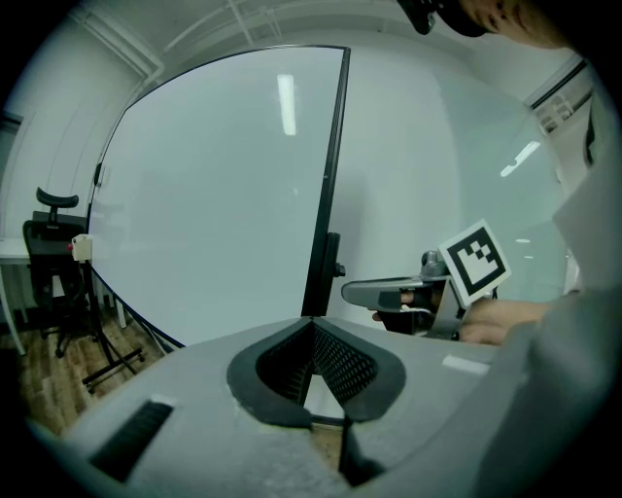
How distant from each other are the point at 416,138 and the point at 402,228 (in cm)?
50.1

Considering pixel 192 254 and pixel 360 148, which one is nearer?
pixel 192 254

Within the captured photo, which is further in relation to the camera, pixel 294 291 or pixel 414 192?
pixel 414 192

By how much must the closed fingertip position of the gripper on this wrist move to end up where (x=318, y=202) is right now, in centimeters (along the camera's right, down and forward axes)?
(0.2, -12.6, 12.0)

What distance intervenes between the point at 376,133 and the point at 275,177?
678mm

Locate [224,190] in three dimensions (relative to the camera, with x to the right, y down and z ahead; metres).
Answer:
(-0.162, -0.107, 0.238)

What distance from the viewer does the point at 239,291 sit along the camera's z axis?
0.24m

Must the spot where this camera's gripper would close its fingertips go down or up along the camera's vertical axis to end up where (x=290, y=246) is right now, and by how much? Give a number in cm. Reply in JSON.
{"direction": "up", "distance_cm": 5.6}

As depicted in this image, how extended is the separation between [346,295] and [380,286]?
4.5 cm

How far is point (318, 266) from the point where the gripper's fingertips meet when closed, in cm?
12.3

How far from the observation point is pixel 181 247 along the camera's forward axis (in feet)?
0.81

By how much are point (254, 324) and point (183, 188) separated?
31.8 centimetres

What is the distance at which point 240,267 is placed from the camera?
0.789 feet

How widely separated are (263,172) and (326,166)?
0.11m

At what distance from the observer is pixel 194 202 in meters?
0.24

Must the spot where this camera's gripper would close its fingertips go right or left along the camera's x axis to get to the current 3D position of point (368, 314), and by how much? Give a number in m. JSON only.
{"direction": "right", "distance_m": 0.236}

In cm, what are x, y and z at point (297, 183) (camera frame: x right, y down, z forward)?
(-2.3, -10.7, 23.1)

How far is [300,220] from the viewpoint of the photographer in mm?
233

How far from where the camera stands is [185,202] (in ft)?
0.80

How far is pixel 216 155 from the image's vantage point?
0.775 feet

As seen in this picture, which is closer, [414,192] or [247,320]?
[247,320]

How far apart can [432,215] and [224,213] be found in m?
0.77

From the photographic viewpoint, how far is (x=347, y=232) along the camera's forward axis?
59.4 centimetres

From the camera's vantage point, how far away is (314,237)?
0.755 feet

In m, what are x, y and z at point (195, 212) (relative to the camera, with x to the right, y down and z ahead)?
(-0.229, -0.070, 0.242)
